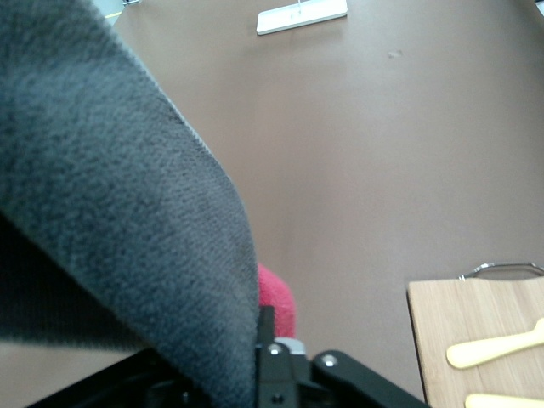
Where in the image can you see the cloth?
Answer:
[102, 170]
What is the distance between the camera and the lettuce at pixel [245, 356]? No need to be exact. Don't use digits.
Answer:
lettuce not visible
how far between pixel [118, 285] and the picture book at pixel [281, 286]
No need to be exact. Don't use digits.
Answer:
no picture book in this image
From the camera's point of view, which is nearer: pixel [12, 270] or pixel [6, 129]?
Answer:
pixel [6, 129]
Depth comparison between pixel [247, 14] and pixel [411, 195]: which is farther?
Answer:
pixel [247, 14]
